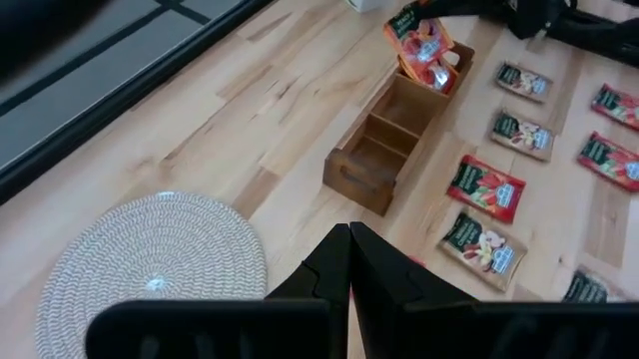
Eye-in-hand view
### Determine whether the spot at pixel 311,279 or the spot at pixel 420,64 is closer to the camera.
the spot at pixel 311,279

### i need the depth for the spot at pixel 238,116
approx. 41.5 centimetres

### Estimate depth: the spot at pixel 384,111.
approx. 41.5 centimetres

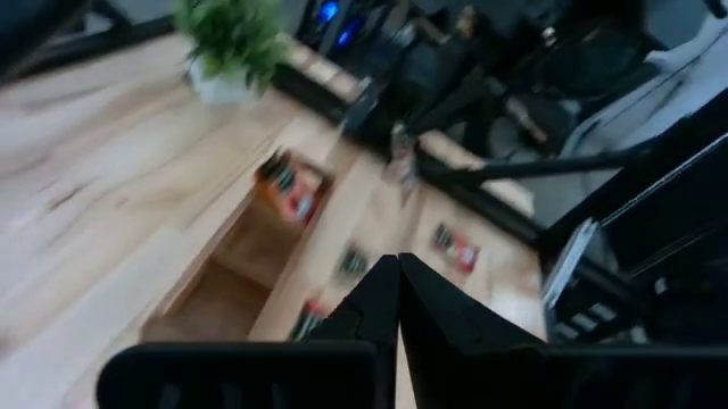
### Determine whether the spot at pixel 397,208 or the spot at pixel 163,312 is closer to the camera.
the spot at pixel 163,312

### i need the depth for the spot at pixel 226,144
approx. 48.4 centimetres

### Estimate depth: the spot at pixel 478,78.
approx. 30.6 centimetres

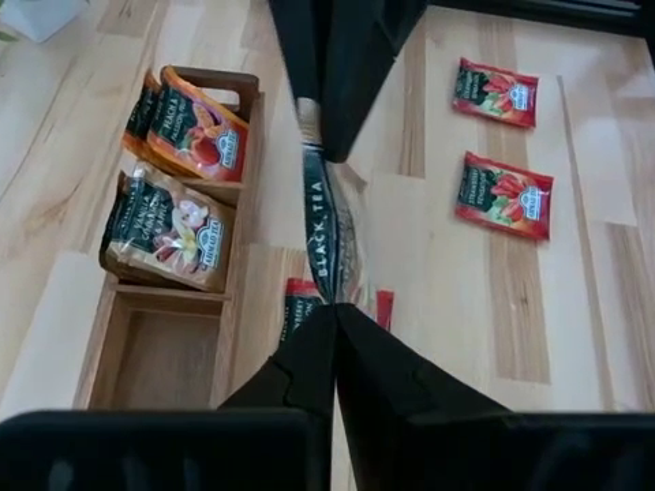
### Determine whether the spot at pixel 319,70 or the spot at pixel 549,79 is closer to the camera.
the spot at pixel 319,70

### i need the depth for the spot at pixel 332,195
approx. 11.7 centimetres

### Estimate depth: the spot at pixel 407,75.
approx. 41.6 centimetres

